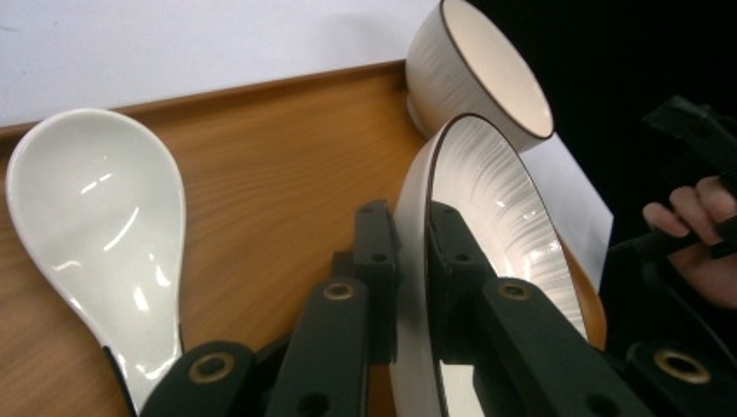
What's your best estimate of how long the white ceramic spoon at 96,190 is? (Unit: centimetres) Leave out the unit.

6.7

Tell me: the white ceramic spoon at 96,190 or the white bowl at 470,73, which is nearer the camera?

white ceramic spoon

